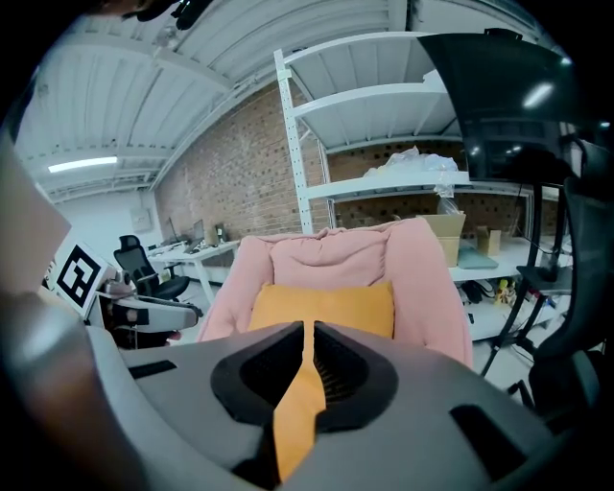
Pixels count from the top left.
what depth is the pillow at (327,302) at
(in millimetres) around 318 mm
depth from camera for pixel (382,204)
(in millimetres) around 1083 mm
Depth reading at pixel (383,296), in millimetres? around 306 mm
Which lies at the greater depth: pixel (242,174) or pixel (373,227)? pixel (242,174)
How far away does pixel (292,292) sit from the point where this was shot, in millimetres? around 375 mm
